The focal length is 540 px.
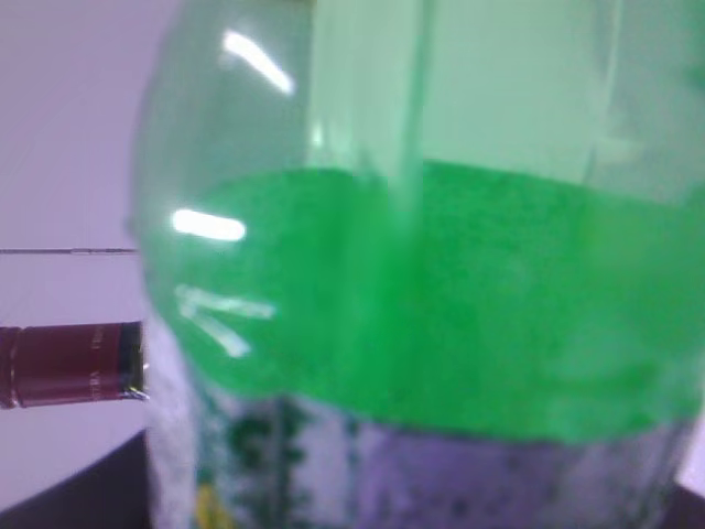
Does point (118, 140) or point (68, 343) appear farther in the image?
point (118, 140)

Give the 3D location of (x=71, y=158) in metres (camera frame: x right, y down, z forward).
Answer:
(-0.206, -0.066, 0.393)

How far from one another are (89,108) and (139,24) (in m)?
0.07

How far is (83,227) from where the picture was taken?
405mm

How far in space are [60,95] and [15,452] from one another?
0.29 metres

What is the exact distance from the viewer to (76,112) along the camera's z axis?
1.274 feet

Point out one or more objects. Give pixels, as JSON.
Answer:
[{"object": "green bottle", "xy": [441, 288]}]

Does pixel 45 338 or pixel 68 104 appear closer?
pixel 45 338

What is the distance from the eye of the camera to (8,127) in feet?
1.25

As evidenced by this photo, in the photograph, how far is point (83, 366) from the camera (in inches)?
8.05

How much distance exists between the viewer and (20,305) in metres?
0.41

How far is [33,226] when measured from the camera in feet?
1.30

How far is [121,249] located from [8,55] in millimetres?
152

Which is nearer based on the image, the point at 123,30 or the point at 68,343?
the point at 68,343

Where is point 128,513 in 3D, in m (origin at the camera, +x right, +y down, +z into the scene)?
(-0.026, 0.030, 0.063)

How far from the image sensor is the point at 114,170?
1.324 ft

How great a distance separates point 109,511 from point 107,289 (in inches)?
15.65

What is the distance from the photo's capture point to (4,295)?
407 millimetres
